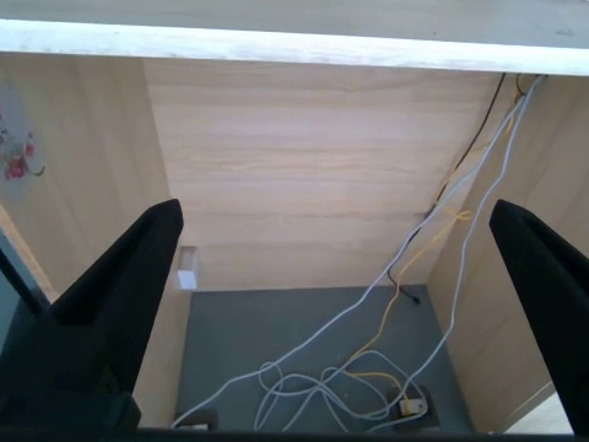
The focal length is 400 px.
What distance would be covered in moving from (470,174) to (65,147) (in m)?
0.853

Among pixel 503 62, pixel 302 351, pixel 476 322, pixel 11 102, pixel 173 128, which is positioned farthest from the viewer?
pixel 302 351

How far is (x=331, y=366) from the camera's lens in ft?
3.627

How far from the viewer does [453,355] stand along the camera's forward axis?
3.673 feet

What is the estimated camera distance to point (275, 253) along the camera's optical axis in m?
1.133

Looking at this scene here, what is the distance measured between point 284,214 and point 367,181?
0.718 feet

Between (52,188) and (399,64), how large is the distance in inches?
13.62

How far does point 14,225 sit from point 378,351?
98.2 cm

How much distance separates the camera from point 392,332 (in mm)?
1174

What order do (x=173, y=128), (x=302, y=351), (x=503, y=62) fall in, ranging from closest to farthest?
(x=503, y=62), (x=173, y=128), (x=302, y=351)

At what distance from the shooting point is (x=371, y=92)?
817 millimetres

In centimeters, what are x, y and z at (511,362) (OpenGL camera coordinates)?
(47.4, -31.1, -88.2)

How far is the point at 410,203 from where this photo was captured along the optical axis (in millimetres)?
1039

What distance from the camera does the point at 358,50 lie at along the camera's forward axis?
232 mm

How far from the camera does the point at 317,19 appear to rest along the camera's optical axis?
25.3 centimetres

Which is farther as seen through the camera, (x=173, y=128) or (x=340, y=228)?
(x=340, y=228)

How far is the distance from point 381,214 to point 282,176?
28.6 cm

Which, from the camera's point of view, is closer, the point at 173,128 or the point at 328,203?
the point at 173,128

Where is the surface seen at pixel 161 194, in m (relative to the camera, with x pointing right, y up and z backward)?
(-0.269, 0.051, -0.857)

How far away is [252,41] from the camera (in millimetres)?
228

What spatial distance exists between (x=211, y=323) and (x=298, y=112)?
65.8cm

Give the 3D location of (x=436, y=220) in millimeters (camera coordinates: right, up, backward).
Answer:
(377, -2, -1088)
